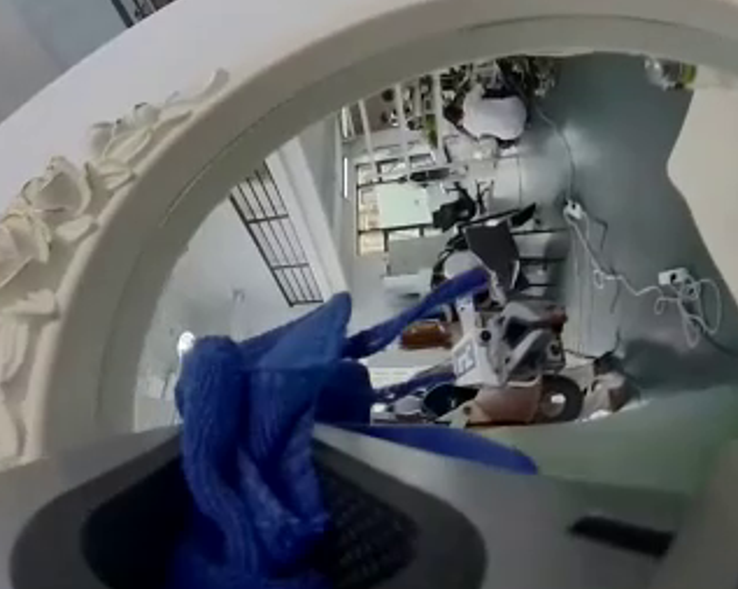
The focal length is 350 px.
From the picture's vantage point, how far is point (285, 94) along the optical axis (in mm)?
219

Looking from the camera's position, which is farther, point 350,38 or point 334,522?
point 350,38

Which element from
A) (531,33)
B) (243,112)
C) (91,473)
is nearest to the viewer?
(91,473)

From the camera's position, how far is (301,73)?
0.718 feet

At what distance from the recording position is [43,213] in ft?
0.40

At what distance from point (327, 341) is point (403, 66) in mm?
252

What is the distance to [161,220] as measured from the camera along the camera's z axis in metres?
0.17

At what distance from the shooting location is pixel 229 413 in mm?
88

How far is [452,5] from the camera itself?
23.1 cm

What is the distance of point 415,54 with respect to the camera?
0.26 metres

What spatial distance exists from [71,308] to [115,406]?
4.8 cm

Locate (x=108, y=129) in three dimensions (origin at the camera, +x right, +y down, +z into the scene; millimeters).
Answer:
(-151, -101, 157)

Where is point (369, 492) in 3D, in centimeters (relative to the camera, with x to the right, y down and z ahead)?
(0.2, 4.5, 7.9)

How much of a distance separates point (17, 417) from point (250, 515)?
8.8 centimetres

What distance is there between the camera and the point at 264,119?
21.8 centimetres

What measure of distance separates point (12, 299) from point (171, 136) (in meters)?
0.13

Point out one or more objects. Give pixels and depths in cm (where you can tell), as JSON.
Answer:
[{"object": "mirror", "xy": [545, 282]}, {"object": "blue cloth", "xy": [252, 438], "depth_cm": 9.1}]

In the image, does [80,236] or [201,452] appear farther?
[80,236]
